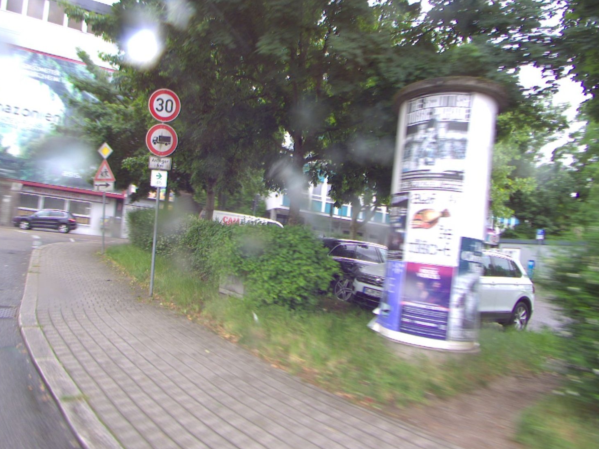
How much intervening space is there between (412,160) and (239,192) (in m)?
12.9

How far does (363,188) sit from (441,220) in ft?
17.4

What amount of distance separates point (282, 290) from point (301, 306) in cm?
43

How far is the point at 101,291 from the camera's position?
7.58 metres

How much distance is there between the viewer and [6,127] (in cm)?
2907

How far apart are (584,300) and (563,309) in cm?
31

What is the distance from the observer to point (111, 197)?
3302 cm

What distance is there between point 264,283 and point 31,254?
965 centimetres

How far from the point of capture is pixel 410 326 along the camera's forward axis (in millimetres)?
4930

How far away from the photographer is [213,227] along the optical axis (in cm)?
938

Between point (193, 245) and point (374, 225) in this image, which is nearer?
point (193, 245)

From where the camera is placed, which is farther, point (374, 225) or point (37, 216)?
point (374, 225)

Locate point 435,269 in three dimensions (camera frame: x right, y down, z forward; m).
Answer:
(1.61, 0.52, 4.91)

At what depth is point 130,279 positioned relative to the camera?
9.10m

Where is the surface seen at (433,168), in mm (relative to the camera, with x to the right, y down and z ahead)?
(1606, -649, 5021)

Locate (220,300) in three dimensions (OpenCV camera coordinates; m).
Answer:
(-1.39, 1.30, 6.98)

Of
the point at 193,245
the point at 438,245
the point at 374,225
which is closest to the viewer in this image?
the point at 438,245

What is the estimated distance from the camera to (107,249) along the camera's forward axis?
1473 centimetres

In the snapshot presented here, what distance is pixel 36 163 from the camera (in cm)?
2988

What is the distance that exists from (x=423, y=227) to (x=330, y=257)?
1.81 meters

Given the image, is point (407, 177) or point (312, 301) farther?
point (312, 301)

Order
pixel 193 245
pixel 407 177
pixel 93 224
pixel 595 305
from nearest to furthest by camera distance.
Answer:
pixel 595 305 < pixel 407 177 < pixel 193 245 < pixel 93 224

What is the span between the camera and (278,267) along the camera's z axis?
6.23 m
